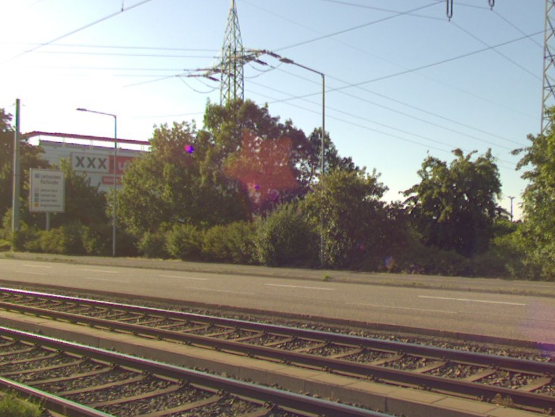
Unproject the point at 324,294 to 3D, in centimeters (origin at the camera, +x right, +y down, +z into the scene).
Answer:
(132, 233, 1827)

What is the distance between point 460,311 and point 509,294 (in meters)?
5.90

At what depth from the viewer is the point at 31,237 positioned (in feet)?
170

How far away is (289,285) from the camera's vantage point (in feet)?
74.1

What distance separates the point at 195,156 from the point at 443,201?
23734 millimetres

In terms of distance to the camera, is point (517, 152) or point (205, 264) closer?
point (517, 152)

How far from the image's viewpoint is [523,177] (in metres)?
23.4

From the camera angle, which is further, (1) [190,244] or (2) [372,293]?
(1) [190,244]

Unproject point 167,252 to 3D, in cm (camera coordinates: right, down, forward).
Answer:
(-599, 237, 3636)

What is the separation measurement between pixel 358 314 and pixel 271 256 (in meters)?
17.7

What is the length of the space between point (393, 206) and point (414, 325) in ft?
55.9

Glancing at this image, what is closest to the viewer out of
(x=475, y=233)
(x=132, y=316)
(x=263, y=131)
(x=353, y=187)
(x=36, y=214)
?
(x=132, y=316)

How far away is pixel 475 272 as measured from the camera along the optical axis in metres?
23.0

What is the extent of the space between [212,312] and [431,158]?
25.3 meters

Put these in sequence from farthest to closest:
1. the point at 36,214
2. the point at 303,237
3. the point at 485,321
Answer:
the point at 36,214
the point at 303,237
the point at 485,321

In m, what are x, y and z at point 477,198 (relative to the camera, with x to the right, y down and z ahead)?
(10.97, -0.49, 35.26)

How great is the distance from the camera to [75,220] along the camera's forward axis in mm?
57146

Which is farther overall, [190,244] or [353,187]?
[190,244]

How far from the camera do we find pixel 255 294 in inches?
692

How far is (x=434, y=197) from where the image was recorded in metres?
33.5

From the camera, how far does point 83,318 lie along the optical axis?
13.1 meters

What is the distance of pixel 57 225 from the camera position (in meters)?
56.4

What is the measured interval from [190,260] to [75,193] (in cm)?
2768
